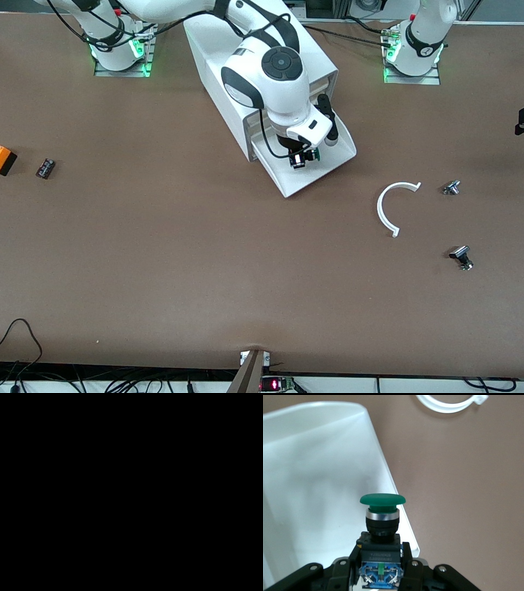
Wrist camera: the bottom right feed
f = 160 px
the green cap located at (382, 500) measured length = 3.7 centimeters
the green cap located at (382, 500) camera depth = 13.4 centimeters
